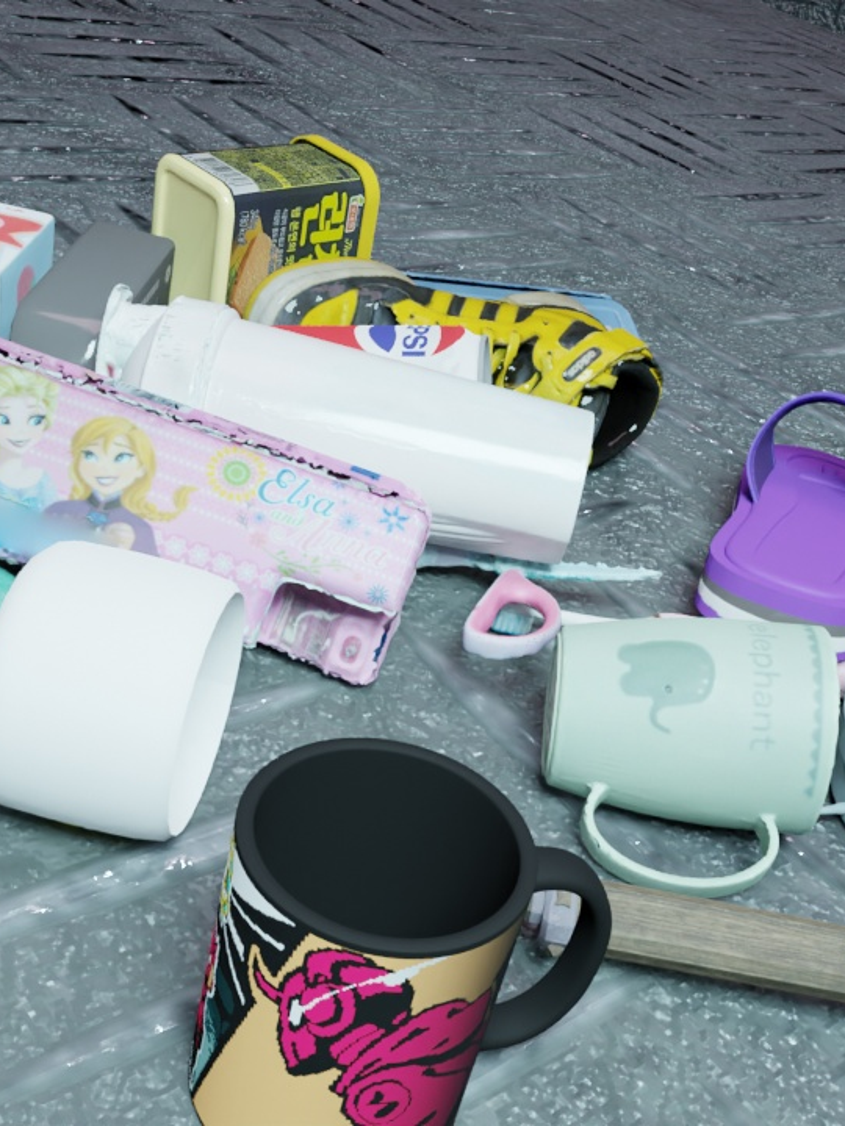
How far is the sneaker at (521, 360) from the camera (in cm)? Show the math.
Opposite edges: (272, 272), (641, 434)
True size across the view: about 22.2 cm
Size in pixels = sqrt((641 - 272)^2 + (434 - 272)^2) = 403 px
Focal length: about 1440 px
Depth = focal length * true size / size in pixels = 1440 * 22.2 / 403 = 79.3 cm
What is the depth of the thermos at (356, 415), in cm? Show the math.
Opposite edges: (97, 358), (583, 497)
True size across the view: about 22.7 cm
Size in pixels = sqrt((583 - 97)^2 + (497 - 358)^2) = 505 px
Depth = focal length * true size / size in pixels = 1440 * 22.7 / 505 = 64.7 cm
